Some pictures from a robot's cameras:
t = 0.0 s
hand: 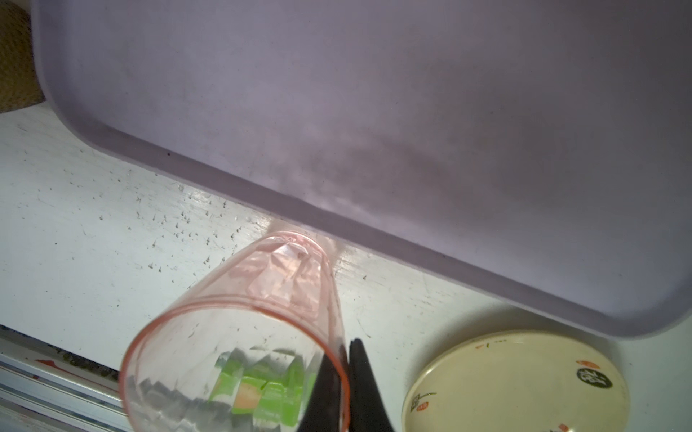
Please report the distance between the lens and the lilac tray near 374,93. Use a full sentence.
Along the camera's viewing axis, the lilac tray near 374,93 is 124 mm out.
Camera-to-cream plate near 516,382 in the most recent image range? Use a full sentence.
By my estimate, the cream plate near 516,382 in the most recent image is 180 mm from the camera.
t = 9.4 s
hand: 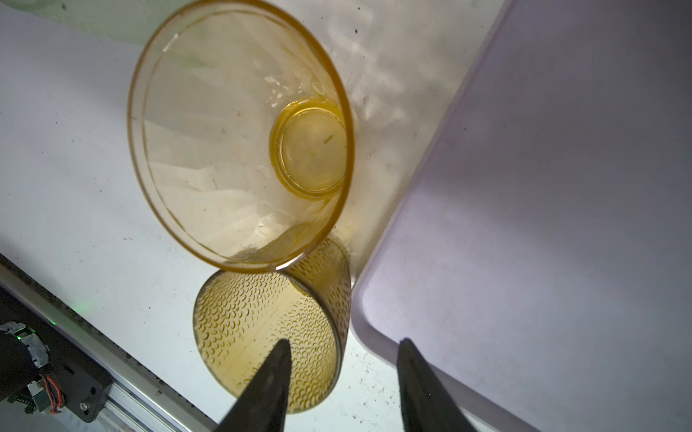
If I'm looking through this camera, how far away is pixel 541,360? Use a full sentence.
In this image, the depth of pixel 541,360 is roughly 160 mm.
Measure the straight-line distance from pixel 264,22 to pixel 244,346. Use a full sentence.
The vector from pixel 264,22 to pixel 244,346 has a length of 145 mm.
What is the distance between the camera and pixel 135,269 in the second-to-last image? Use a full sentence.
In camera coordinates, pixel 135,269 in the second-to-last image has a depth of 173 mm.
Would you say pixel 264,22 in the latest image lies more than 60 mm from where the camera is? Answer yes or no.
Yes
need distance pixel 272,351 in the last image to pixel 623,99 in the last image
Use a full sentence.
The distance of pixel 272,351 in the last image from pixel 623,99 in the last image is about 197 mm.
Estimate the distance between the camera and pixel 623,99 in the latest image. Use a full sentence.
The camera is separated from pixel 623,99 in the latest image by 123 mm.
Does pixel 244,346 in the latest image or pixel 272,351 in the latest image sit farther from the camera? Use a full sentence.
Out of pixel 244,346 in the latest image and pixel 272,351 in the latest image, the one further from the camera is pixel 244,346 in the latest image.
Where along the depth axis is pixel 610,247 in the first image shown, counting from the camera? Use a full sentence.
The range from the camera to pixel 610,247 in the first image shown is 142 mm.
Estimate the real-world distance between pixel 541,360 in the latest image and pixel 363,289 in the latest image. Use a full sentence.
distance from pixel 541,360 in the latest image to pixel 363,289 in the latest image is roughly 124 mm
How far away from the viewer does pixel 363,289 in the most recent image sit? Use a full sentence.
From where the picture was taken, pixel 363,289 in the most recent image is about 177 mm away.
